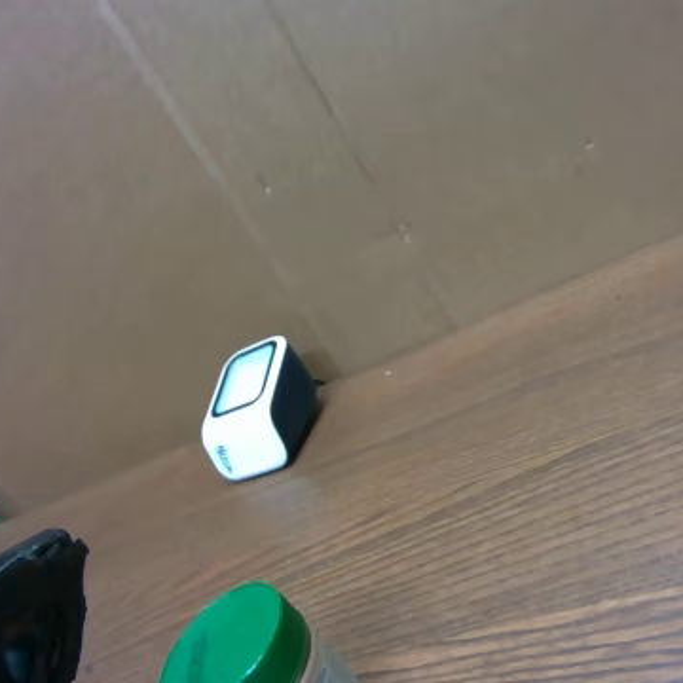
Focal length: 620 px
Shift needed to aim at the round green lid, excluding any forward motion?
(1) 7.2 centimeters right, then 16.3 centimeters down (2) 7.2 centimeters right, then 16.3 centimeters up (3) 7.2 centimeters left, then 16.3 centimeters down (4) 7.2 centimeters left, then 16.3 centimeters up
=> (3)
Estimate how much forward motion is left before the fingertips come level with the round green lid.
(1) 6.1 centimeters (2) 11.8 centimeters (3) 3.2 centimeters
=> (2)
